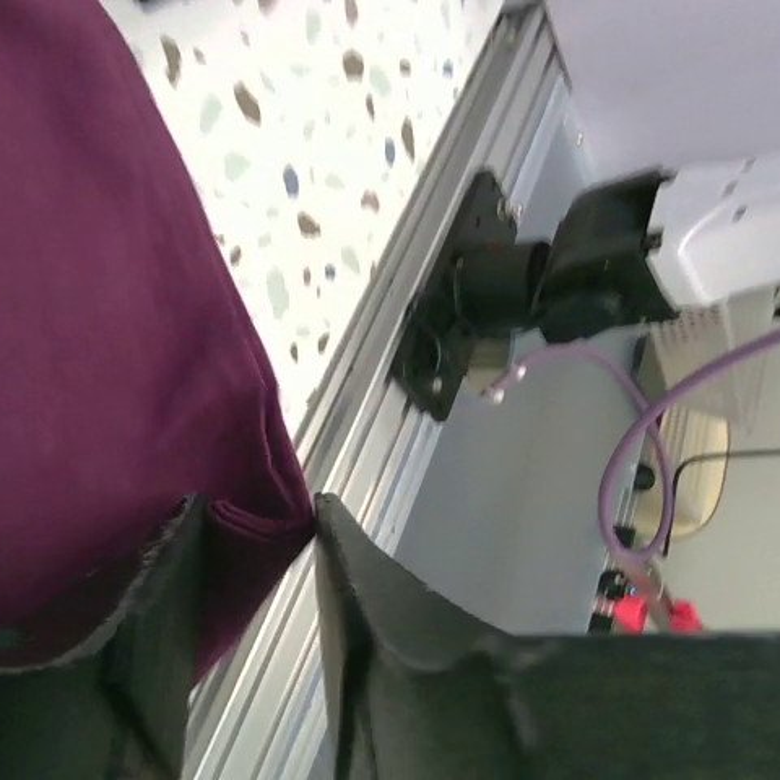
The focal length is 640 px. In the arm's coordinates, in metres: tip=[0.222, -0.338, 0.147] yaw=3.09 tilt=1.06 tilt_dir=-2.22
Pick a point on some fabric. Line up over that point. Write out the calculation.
Fabric: pixel (17, 361)
Where the gripper would land: (194, 485)
Offset right in the image ≈ -0.032 m
Offset up in the image ≈ 0.031 m
Image right, in the arm's axes = (cos(yaw), sin(yaw)) = (cos(3.09), sin(3.09)) = (-0.999, 0.052)
Image up, in the arm's axes = (-sin(yaw), cos(yaw)) = (-0.052, -0.999)
Move = offset right × image right + offset up × image up = -0.032 × (-0.999, 0.052) + 0.031 × (-0.052, -0.999) = (0.030, -0.033) m
New position = tip + move = (0.222, -0.338) + (0.030, -0.033) = (0.252, -0.371) m
Length of the move = √(0.030² + (-0.033)²) = 0.045 m
Lined up already (within 0.02 m)? 0.045 ≥ 0.02, so no
